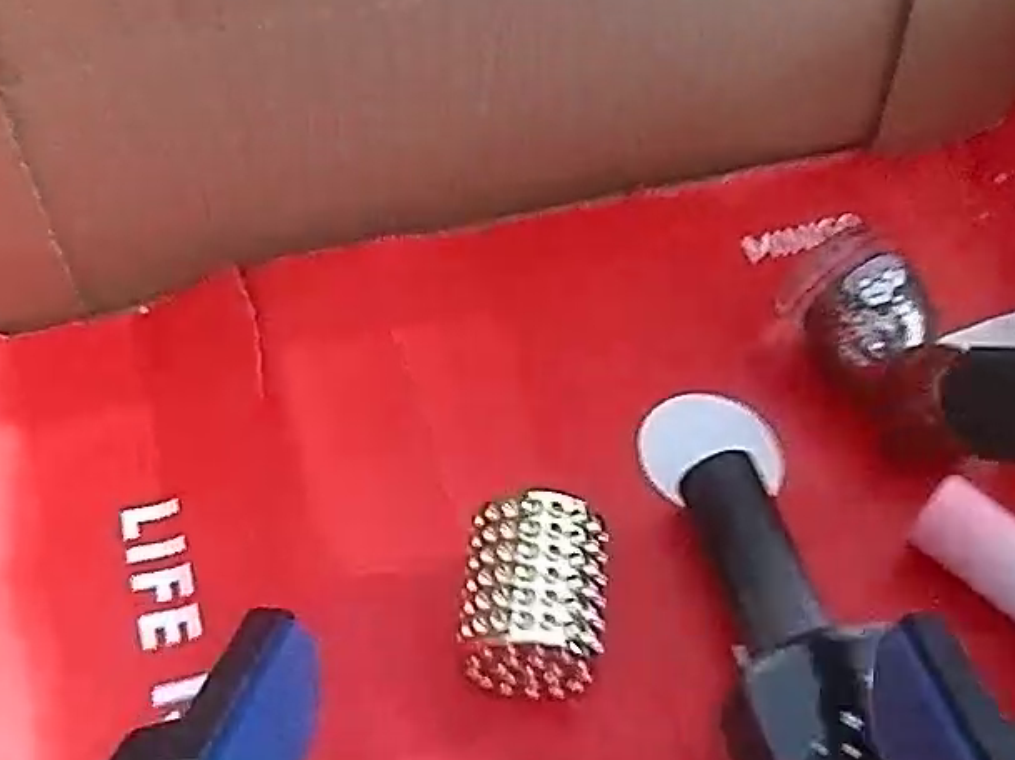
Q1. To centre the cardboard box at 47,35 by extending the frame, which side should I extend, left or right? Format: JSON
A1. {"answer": "left"}

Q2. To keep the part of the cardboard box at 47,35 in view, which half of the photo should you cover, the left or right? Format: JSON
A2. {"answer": "right"}

